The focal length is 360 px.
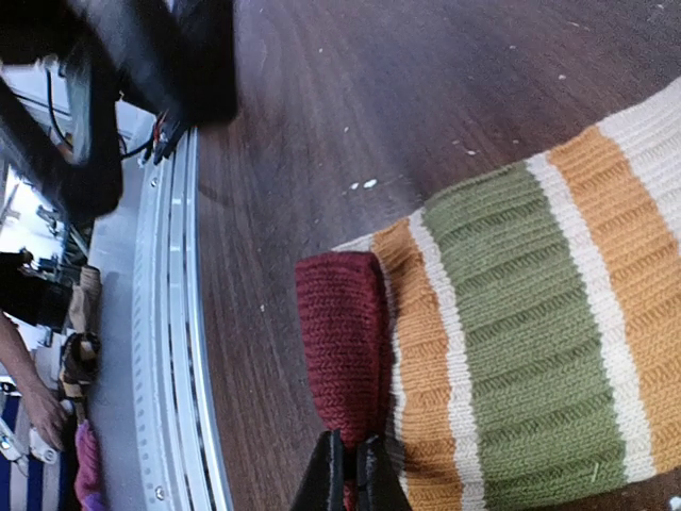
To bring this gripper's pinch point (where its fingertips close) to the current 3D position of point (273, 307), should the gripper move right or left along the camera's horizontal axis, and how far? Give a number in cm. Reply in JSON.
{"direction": "left", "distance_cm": 3.1}

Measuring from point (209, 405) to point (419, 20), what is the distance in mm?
206

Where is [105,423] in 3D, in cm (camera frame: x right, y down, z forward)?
(-27.0, 19.1, 31.2)

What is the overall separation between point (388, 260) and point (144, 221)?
0.31 metres

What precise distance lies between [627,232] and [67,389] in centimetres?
54.8

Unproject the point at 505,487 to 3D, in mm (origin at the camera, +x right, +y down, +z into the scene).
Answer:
(37, 53, 65)

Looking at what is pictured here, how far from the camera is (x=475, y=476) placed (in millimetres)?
71

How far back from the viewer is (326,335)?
93 mm

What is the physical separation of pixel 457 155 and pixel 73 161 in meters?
0.10

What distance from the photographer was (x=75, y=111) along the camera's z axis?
74mm

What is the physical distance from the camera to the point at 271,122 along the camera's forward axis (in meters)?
0.19

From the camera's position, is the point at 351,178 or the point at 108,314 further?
the point at 108,314

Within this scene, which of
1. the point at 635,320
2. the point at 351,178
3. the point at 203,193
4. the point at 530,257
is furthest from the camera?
the point at 203,193

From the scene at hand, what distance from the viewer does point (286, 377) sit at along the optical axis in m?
0.13

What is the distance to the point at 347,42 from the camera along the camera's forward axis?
160 millimetres

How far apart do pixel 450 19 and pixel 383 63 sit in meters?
0.03

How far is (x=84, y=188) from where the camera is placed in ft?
0.22

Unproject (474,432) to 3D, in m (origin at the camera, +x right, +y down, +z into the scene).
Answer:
(0.030, 0.042, 0.073)

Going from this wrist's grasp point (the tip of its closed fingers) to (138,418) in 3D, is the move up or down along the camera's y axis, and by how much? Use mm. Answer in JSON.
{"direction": "down", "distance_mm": 75}

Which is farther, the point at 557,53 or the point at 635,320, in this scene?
the point at 557,53

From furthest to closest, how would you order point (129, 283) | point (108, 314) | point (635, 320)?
point (108, 314)
point (129, 283)
point (635, 320)

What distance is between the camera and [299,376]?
0.414 feet

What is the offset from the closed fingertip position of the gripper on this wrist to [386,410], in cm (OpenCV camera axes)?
(1.0, -1.2, 0.0)

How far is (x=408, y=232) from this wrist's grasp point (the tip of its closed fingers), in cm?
6.4

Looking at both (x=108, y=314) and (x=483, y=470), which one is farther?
(x=108, y=314)

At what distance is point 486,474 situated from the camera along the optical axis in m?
0.07

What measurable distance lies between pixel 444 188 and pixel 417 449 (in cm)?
7.3
